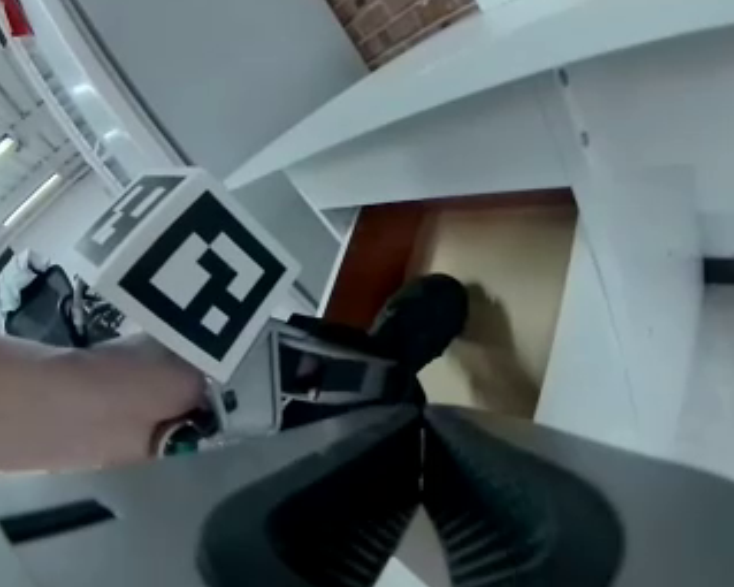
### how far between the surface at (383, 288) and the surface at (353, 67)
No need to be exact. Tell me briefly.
approx 0.60 m

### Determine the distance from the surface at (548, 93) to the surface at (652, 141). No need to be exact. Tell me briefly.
~0.05 m

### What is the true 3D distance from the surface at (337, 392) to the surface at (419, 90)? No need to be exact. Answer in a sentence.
That's roughly 0.17 m.

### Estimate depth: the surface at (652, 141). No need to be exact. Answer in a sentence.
The surface at (652, 141) sits about 0.11 m away.

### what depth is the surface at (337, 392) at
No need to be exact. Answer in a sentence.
I'd say 0.20 m.

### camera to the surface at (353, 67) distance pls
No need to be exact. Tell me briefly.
Close to 0.73 m.

